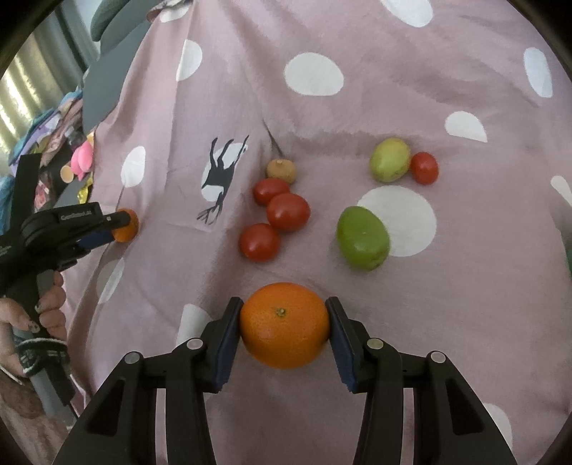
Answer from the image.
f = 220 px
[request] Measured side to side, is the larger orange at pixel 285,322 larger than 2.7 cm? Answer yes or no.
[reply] yes
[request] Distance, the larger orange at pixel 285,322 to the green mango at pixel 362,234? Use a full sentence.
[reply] The 3D distance between the larger orange at pixel 285,322 and the green mango at pixel 362,234 comes to 6.9 cm.
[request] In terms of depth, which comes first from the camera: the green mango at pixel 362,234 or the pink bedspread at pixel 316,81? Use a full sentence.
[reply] Between the green mango at pixel 362,234 and the pink bedspread, the one closer to the camera is the green mango.
